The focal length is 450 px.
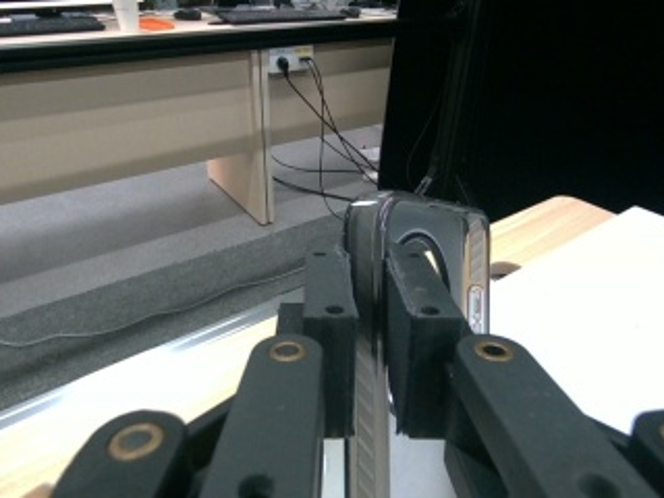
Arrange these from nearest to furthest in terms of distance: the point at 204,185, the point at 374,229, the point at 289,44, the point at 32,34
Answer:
the point at 374,229 → the point at 289,44 → the point at 32,34 → the point at 204,185

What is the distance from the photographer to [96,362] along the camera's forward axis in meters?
1.248

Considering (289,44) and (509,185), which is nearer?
(289,44)

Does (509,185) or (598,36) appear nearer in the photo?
(598,36)

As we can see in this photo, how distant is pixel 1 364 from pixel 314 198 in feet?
4.309

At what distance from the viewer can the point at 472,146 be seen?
1501 mm

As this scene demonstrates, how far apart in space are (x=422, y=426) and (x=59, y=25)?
1.675 metres

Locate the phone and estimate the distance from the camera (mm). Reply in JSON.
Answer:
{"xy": [426, 235], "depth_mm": 121}

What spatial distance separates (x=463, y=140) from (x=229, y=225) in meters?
0.978

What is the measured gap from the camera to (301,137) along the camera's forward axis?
1760 millimetres

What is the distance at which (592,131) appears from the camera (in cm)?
118.1

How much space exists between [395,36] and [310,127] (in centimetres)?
56.2

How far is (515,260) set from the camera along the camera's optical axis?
0.537m

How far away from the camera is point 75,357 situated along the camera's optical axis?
1260mm

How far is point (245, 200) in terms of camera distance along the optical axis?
6.359 ft

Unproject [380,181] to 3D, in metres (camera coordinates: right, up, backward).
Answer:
(0.183, 0.254, -1.703)

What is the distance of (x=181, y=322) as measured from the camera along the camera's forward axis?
138.6 centimetres

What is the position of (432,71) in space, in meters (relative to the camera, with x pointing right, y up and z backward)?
(0.317, 0.560, -1.422)
